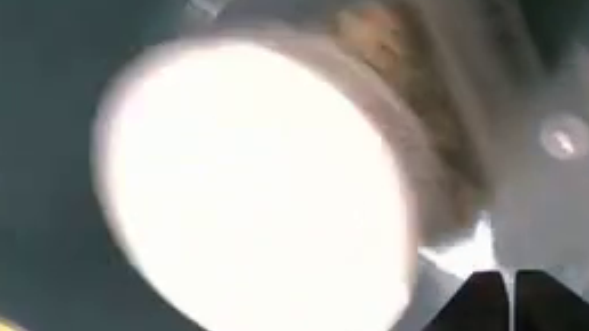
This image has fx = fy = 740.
The z-distance from the camera to the white round lid at (265, 220) is 10.2 centimetres.
The point at (21, 92) lies at roughly 18.6 centimetres from the camera.
The point at (5, 10) lies at roughly 17.1 centimetres from the camera.
The point at (51, 128) is at a depth of 19.7 centimetres.
